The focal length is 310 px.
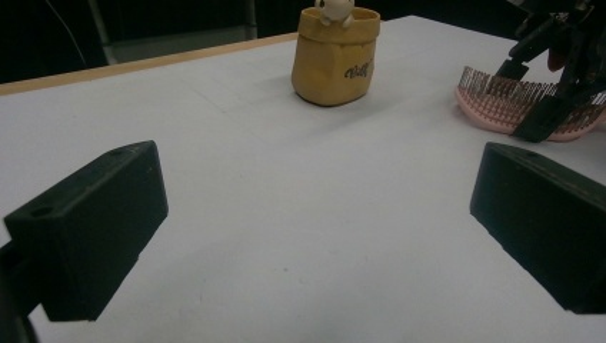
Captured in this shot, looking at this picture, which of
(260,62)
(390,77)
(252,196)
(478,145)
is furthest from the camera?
(260,62)

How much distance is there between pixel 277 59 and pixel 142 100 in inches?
7.36

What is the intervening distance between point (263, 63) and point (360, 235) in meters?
0.295

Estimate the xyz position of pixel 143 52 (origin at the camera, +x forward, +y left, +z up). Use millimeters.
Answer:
(1536, 790, 595)

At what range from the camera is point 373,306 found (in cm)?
14.2

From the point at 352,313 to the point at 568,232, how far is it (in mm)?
98

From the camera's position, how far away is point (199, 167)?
0.220m

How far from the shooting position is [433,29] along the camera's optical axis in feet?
1.873

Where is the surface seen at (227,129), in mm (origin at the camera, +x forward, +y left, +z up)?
(265, 63, 36)

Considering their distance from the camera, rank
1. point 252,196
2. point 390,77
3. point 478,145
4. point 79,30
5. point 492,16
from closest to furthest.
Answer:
1. point 252,196
2. point 478,145
3. point 390,77
4. point 492,16
5. point 79,30

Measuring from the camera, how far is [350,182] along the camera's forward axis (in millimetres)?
213

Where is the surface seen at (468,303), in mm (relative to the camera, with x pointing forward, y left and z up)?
(145, -79, -63)

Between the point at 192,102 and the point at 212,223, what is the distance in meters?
0.168

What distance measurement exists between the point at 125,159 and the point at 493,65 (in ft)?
1.607

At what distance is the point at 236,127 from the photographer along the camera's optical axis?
0.875 ft

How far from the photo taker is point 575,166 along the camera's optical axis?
0.785 feet

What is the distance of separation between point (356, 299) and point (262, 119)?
18.4 cm

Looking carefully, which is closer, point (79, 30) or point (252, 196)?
point (252, 196)

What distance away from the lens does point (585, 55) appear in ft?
0.712

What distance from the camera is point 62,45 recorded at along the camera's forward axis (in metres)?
1.292

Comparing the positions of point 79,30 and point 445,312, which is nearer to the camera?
point 445,312

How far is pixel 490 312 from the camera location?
14.2 centimetres
